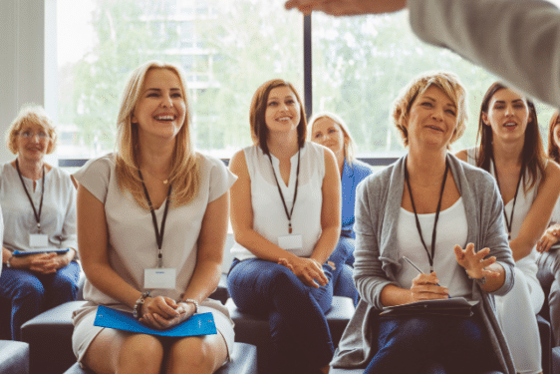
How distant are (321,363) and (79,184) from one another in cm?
130

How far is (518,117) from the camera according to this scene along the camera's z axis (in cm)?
337

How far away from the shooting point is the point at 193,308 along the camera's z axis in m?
2.48

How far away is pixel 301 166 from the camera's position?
375cm

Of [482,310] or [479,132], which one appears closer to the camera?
[482,310]

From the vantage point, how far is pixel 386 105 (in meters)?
5.71

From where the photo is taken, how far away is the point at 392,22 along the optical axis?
570cm

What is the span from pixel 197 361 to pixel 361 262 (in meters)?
0.78

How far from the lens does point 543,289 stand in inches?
136

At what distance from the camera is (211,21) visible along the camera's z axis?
5.66 meters

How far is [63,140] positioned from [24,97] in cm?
54

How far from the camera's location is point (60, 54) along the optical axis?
222 inches

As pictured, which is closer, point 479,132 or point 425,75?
point 425,75

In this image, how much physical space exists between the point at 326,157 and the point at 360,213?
1112mm

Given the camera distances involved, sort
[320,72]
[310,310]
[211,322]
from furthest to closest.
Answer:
[320,72], [310,310], [211,322]

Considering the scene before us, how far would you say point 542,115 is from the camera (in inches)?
207

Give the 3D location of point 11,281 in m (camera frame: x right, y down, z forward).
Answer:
(-1.40, 0.49, 3.49)

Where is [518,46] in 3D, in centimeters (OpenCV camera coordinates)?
(21, -12, 57)

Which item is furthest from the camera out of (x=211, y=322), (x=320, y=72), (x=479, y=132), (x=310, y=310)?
(x=320, y=72)

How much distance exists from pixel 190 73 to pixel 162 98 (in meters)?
3.15

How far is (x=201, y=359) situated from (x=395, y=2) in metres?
1.76

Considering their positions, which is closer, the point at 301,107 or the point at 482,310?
the point at 482,310

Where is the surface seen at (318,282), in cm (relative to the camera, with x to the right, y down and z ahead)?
(19, 46, 326)
